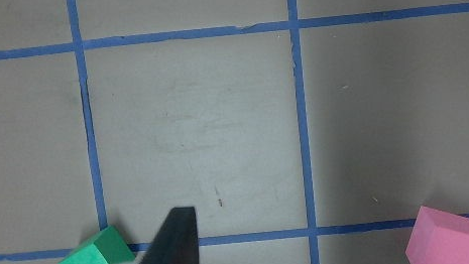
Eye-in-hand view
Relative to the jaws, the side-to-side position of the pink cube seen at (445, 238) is 12.2 cm right.
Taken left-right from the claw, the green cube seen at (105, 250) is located 23.1 cm left.
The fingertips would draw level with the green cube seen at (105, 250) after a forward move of 30.6 cm.
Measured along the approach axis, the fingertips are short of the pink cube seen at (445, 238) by 28.6 cm.
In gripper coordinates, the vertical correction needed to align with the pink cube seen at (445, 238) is 16.0 cm down.
